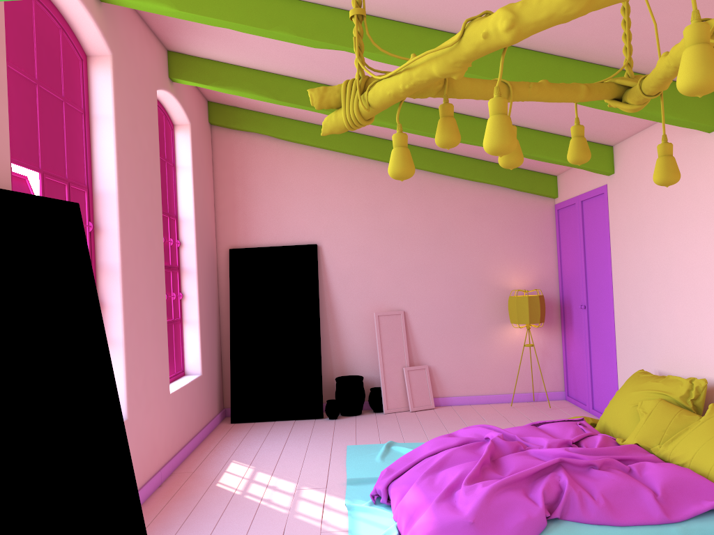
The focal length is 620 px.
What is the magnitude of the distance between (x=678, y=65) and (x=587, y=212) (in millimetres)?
5203

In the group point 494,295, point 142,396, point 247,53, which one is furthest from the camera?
point 494,295

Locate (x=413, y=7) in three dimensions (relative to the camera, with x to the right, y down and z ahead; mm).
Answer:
(382, -1822, 4212)

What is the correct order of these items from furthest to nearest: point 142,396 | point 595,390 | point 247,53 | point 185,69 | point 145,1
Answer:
1. point 595,390
2. point 185,69
3. point 247,53
4. point 142,396
5. point 145,1

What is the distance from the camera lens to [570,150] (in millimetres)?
2739

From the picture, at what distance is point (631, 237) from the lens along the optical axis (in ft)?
19.6

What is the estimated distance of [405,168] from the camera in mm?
2261

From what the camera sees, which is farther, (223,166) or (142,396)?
(223,166)

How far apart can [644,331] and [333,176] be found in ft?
13.9

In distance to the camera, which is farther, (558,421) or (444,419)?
(444,419)

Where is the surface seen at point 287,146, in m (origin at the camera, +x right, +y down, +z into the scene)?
(-0.92, -1.69, 8.16)

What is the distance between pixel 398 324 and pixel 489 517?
457cm

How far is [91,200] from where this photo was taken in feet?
15.6

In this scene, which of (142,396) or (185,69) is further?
(185,69)

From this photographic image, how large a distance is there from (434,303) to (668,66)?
238 inches

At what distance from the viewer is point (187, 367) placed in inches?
278

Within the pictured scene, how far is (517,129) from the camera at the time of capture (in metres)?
6.30

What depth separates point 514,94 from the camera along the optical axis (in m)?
2.54

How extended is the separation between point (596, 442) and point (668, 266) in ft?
5.72

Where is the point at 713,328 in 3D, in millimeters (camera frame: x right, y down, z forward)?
(2703, 408, 4687)

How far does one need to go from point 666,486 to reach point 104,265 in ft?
13.7

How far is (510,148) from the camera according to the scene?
1.84 metres

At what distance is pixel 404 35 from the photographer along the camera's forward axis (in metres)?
4.47
